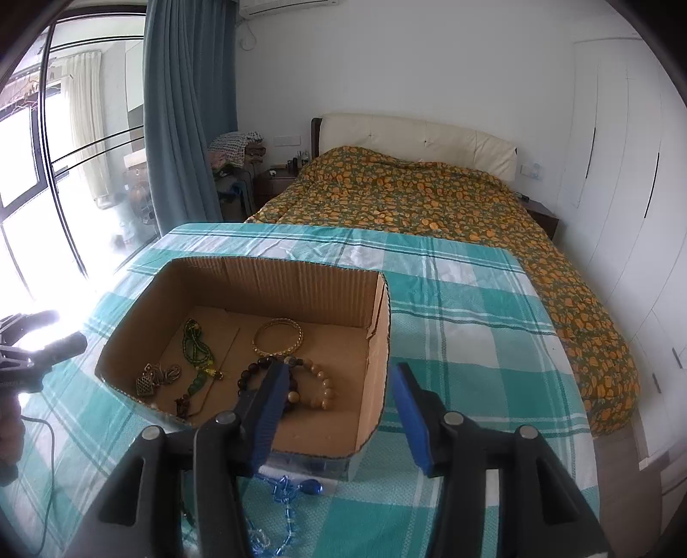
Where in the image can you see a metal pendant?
(150, 381)

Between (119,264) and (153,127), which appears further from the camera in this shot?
(119,264)

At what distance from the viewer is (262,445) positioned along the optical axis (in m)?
0.075

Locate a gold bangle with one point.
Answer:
[277,337]

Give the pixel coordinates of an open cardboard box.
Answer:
(378, 326)

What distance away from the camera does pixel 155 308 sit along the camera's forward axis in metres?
0.285

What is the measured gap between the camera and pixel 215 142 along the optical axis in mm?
1827

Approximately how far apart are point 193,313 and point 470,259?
1.666ft

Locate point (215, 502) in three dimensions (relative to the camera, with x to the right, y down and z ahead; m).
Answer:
(-0.029, 0.048, 0.042)

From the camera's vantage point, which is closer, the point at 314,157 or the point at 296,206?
the point at 296,206

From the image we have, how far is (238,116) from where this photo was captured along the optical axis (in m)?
1.943

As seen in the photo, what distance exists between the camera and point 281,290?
0.318 m

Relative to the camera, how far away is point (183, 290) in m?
0.338

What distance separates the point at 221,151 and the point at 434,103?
176.7 cm

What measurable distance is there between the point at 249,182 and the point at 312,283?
2.128m

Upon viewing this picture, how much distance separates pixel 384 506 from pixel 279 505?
3.63 inches

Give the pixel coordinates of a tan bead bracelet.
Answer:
(320, 389)

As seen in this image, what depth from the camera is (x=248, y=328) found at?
0.336m

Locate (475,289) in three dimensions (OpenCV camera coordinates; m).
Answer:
(0.231, -0.013, 0.404)

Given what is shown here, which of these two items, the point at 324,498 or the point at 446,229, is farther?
the point at 446,229

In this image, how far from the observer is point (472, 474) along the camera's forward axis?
0.050 metres

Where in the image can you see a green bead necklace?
(195, 352)

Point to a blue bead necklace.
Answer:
[287, 494]
